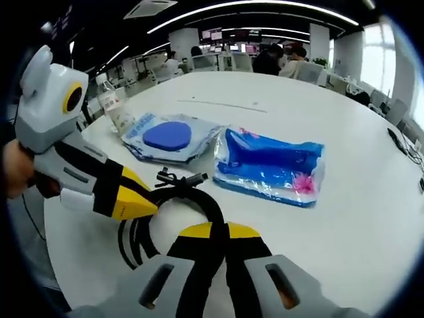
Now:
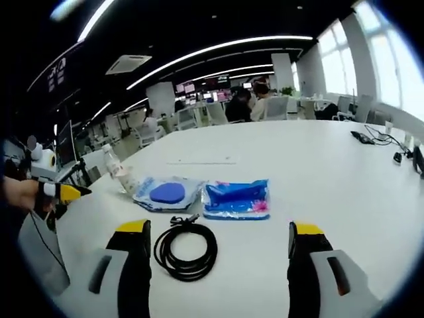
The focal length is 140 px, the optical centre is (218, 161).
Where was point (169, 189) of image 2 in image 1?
[171, 129]
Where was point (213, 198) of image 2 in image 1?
[234, 153]
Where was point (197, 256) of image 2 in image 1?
hidden
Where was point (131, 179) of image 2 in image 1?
[124, 114]
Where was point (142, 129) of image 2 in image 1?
[159, 70]
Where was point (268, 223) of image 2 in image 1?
[313, 215]
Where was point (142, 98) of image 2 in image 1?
[164, 42]
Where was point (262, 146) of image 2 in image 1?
[298, 102]
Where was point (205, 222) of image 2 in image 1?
[214, 192]
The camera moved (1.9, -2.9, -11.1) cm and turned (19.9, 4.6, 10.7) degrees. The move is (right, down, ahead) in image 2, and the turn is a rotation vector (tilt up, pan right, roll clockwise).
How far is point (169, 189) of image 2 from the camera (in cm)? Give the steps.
In image 1: (171, 129)
Lens distortion: small
With the camera's turn undone = (171, 129) rotated by (-19.9, -4.6, -10.7) degrees = (158, 188)
Shift in x = 158 - 169 = -11 px
Pixels from centre = 158 - 218 = -60 px
Depth = (focal length * move right - pixels from centre * move ahead) / shift = (140 * 1.9 - (-60) * (-11.1)) / (-11) = (266 - 666) / (-11) = -400 / (-11) = 36.4 cm
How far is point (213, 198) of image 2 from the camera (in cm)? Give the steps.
In image 1: (234, 153)
Lens distortion: small
With the camera's turn undone = (234, 153) rotated by (-19.9, -4.6, -10.7) degrees = (226, 201)
Shift in x = 226 - 213 = 13 px
Pixels from centre = 226 - 218 = 8 px
Depth = (focal length * move right - pixels from centre * move ahead) / shift = (140 * 1.9 - 8 * (-11.1)) / 13 = (266 - (-88.8)) / 13 = 354.8 / 13 = 27.3 cm
